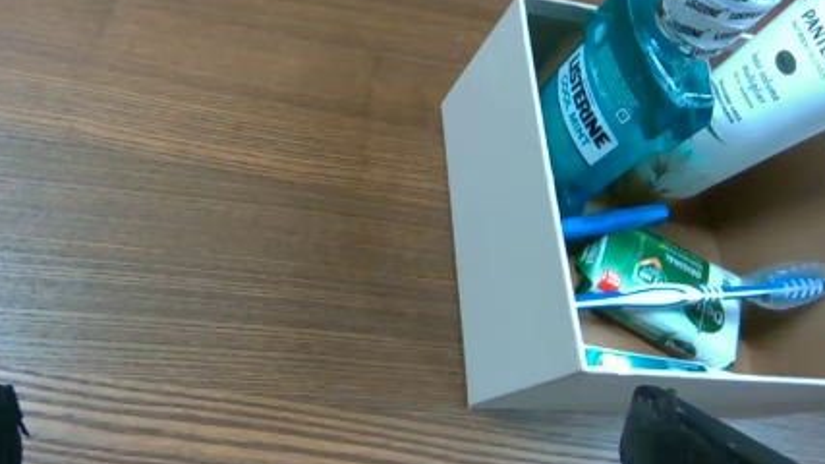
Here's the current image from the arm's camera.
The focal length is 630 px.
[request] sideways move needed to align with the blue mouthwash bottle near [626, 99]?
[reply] About 133 mm to the right.
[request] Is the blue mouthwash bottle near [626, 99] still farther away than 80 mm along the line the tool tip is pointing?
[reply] Yes.
